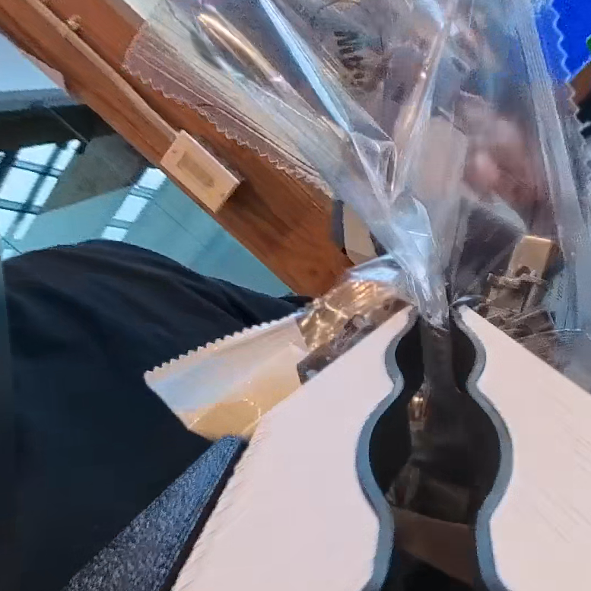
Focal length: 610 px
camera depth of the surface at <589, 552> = 6.6 cm
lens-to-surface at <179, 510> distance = 8.4 cm
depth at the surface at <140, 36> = 15.7 cm
